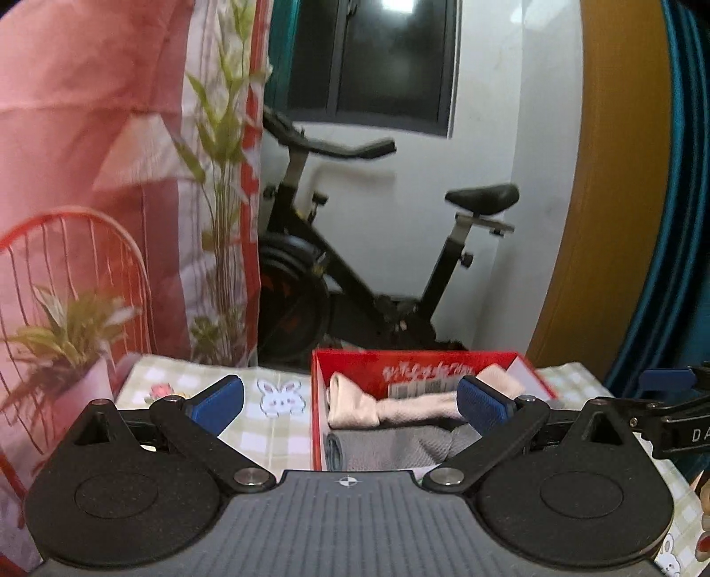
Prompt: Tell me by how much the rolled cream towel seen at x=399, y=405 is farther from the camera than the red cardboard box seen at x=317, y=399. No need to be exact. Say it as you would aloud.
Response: Five centimetres

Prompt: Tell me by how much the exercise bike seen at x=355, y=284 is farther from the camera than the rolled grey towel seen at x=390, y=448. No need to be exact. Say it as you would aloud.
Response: Eighty-five centimetres

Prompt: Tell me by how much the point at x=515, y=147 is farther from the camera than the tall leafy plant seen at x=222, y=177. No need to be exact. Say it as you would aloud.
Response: Thirty-eight centimetres

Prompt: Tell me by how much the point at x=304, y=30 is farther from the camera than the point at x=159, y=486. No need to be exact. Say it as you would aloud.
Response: One hundred twelve centimetres

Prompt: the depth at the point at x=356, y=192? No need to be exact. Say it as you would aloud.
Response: One hundred thirty centimetres

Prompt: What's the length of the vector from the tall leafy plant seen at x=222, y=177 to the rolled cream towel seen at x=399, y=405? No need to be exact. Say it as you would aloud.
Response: Sixty-seven centimetres

